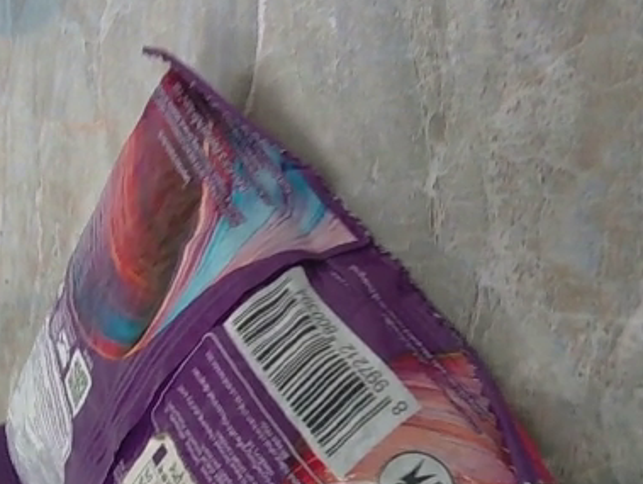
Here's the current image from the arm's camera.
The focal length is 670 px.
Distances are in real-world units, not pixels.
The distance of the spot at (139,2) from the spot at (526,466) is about 177 mm.
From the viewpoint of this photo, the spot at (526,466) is 98 mm away.
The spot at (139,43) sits 209 mm from the camera.
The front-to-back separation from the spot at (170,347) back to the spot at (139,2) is 81 mm.
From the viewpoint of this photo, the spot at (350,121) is 135 mm away.
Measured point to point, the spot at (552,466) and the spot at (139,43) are 172 mm apart.
